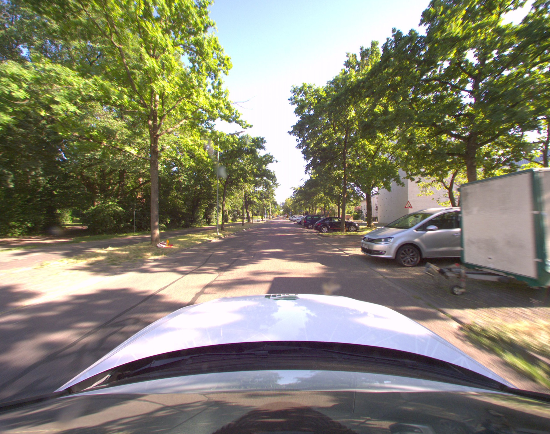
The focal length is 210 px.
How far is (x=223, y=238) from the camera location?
616 inches

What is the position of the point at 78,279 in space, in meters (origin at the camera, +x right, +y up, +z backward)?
(-5.29, -1.66, -5.42)

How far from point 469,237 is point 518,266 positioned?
1.09 meters

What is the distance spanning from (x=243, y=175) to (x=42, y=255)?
1592 cm

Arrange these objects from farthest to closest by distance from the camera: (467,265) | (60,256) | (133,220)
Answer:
1. (133,220)
2. (60,256)
3. (467,265)

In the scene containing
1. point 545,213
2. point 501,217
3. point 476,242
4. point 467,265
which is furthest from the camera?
point 467,265

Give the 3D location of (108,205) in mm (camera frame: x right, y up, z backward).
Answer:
(-13993, 847, -16904)

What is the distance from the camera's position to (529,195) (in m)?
3.46

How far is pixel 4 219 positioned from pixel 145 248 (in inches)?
699

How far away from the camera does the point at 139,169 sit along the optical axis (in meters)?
14.2

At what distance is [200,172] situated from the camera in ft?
85.8

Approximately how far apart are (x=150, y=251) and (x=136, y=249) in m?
0.60

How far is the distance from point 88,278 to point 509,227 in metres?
9.63

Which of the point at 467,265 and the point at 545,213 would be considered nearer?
the point at 545,213

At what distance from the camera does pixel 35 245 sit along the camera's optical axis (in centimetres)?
1025

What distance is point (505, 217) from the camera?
3.86 meters

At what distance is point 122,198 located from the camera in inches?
816

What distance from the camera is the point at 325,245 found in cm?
1079

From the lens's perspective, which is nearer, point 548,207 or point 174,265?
point 548,207

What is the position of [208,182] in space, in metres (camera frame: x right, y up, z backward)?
(-9.02, 4.17, -26.31)

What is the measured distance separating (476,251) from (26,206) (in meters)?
30.5

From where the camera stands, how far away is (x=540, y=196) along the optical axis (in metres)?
3.45

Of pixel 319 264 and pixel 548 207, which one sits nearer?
pixel 548 207
